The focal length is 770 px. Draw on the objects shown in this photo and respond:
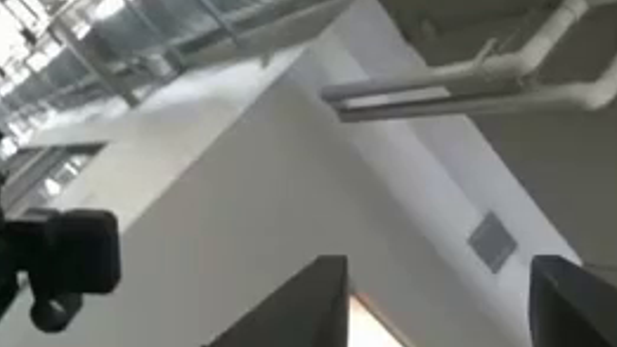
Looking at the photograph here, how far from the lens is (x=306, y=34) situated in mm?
3278

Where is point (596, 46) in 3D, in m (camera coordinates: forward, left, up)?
(2.483, -0.964, 0.426)

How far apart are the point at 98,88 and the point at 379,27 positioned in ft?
6.257

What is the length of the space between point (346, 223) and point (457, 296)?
0.671 metres

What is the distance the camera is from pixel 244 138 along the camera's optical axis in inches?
119.78

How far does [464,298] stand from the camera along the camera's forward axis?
3.476 metres

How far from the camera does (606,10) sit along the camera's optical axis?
243.1 cm

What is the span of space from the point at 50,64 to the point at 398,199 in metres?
2.290

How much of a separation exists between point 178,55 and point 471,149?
4.940ft

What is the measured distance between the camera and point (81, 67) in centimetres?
447.3

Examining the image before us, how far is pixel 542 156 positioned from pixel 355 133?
90.1 cm

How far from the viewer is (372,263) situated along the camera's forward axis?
10.751 feet

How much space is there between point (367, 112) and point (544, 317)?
2.912 metres

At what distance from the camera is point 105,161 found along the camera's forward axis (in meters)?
3.580

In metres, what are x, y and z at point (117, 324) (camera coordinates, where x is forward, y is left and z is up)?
(2.832, 0.675, -0.540)

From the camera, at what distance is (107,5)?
376.1cm

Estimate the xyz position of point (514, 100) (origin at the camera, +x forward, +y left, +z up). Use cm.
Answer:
(234.8, -64.3, 22.8)

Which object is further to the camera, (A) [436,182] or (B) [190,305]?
(A) [436,182]

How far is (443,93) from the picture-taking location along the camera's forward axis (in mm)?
2736
